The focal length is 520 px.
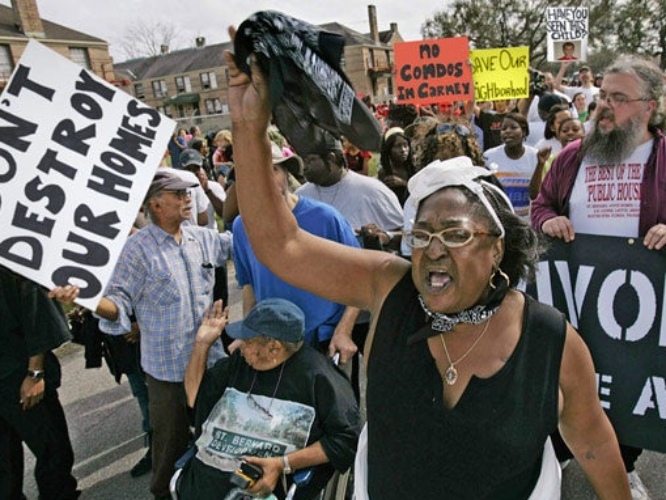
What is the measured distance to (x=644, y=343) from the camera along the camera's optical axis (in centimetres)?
234

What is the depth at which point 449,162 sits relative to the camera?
144 centimetres

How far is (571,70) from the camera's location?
3734 centimetres

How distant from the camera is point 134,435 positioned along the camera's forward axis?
3.87 meters

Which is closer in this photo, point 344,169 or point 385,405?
point 385,405

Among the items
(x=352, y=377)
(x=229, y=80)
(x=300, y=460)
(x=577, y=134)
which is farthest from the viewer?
(x=577, y=134)

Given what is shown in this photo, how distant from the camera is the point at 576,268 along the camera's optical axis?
2.47 meters

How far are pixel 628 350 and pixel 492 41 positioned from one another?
104ft

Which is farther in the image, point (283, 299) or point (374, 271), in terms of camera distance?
point (283, 299)

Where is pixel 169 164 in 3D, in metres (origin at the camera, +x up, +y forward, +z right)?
(1.49, 9.10, -2.85)

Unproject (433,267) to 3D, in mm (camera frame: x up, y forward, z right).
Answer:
(-47, 1347, 266)

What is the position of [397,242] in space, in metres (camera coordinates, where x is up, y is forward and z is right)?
(0.05, 3.74, 0.47)

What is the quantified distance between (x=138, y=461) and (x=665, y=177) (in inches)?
141

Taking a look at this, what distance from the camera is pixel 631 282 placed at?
2338 mm

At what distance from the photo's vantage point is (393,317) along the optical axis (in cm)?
143

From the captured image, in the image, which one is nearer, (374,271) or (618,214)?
(374,271)

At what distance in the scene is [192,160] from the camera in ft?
18.1

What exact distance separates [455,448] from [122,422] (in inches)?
135

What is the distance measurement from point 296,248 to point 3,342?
2.15m

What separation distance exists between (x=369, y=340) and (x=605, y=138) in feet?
5.69

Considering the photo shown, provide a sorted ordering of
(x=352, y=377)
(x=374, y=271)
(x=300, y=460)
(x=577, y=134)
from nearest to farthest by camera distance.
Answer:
(x=374, y=271)
(x=300, y=460)
(x=352, y=377)
(x=577, y=134)

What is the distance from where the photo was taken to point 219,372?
100 inches

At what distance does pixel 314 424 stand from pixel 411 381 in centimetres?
117
